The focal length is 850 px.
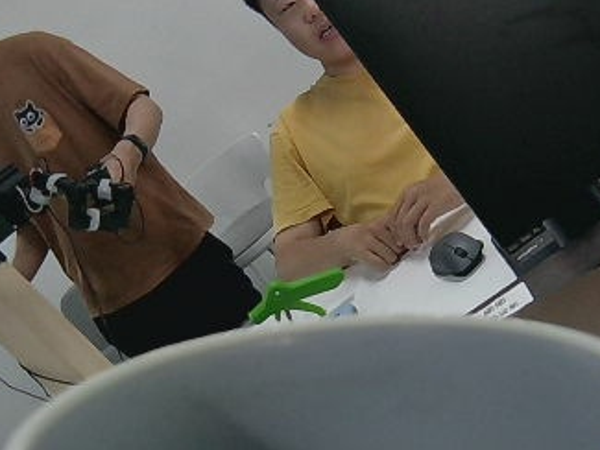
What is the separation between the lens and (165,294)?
2074 millimetres

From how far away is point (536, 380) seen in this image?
0.138 metres

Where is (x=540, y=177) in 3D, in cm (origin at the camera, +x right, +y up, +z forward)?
(22.2, 4.3, 79.6)

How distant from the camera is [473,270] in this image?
1.160 metres

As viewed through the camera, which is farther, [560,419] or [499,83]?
[499,83]

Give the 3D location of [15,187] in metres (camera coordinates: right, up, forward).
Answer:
(-0.533, 0.070, 1.613)

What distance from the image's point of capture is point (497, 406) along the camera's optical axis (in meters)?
0.143

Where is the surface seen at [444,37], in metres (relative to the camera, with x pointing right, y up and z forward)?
(0.123, 0.160, 0.750)

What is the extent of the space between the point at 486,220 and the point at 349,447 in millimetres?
674

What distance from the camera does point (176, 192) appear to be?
2.116 m

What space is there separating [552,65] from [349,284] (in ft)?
2.414

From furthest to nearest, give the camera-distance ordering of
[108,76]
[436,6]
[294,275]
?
[108,76] → [294,275] → [436,6]

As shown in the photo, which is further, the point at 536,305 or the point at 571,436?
the point at 536,305

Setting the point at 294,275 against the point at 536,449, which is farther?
the point at 294,275

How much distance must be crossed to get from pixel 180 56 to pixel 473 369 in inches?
106.45

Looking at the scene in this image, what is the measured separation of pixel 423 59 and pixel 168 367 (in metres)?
0.649

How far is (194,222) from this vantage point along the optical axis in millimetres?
2112

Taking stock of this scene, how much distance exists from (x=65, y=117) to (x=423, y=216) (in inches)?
41.73

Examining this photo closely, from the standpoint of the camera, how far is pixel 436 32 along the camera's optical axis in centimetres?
74.8

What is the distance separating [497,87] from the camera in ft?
2.519

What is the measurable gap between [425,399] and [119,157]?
1798mm

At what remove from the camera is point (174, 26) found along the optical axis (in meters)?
2.721

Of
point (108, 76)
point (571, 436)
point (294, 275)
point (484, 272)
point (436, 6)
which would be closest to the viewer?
point (571, 436)
